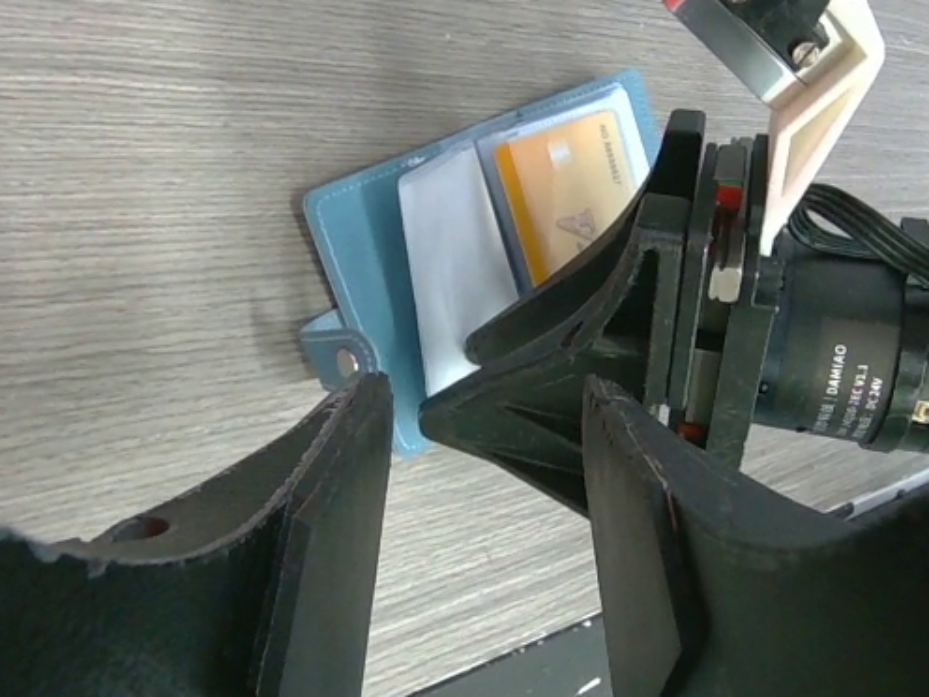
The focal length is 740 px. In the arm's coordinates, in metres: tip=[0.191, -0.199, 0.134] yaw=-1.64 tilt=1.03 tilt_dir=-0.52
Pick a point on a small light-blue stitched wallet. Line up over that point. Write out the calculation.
Small light-blue stitched wallet: pixel (353, 212)
Going straight down, the gripper lands at: (281, 361)
Offset right in the picture ≈ 0.024 m
Offset up in the picture ≈ 0.051 m
Picture right, in the arm's axes = (cos(yaw), sin(yaw)) = (cos(-1.64), sin(-1.64)) = (-0.069, -0.998)
Picture up, in the arm's axes = (-sin(yaw), cos(yaw)) = (0.998, -0.069)
Move = offset right × picture right + offset up × picture up = 0.024 × (-0.069, -0.998) + 0.051 × (0.998, -0.069) = (0.049, -0.027) m
New position = tip + move = (0.191, -0.199) + (0.049, -0.027) = (0.240, -0.226) m
Length of the move = √(0.049² + (-0.027)²) = 0.056 m
Lined up to begin with (within 0.02 m)? 0.056 ≥ 0.02, so no
